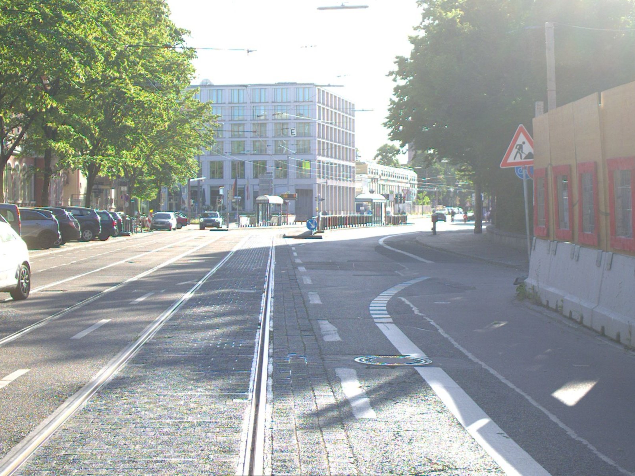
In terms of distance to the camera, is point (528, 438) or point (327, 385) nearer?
point (528, 438)

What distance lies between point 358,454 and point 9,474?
2.06m

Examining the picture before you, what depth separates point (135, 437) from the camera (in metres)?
8.86

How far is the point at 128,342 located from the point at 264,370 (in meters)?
3.07

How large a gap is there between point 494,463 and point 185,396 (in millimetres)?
3340

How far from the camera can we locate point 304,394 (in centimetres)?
1092

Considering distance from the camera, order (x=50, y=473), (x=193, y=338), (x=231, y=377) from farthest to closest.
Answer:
1. (x=193, y=338)
2. (x=231, y=377)
3. (x=50, y=473)

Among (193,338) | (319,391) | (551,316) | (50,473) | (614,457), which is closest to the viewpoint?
(50,473)

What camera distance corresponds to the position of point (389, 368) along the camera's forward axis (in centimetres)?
1271

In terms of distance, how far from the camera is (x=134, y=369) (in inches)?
499

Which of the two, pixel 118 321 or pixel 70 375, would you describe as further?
pixel 118 321

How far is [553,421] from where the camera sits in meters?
9.80

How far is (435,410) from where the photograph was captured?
33.5ft

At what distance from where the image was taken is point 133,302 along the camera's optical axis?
20.6 m

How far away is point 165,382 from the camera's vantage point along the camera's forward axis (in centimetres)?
1156

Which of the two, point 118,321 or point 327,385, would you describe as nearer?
point 327,385

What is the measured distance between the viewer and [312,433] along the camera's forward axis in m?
9.14

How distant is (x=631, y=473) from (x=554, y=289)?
1358cm

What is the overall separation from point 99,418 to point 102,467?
1.89 meters

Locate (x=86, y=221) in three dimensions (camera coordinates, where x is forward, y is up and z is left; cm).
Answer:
(6040, 74, 1030)

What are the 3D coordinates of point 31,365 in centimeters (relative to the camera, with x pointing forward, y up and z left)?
(1274, -119, 269)

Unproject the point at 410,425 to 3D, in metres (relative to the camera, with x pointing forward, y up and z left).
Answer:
(9.48, -1.29, -0.65)

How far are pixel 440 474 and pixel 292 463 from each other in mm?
934
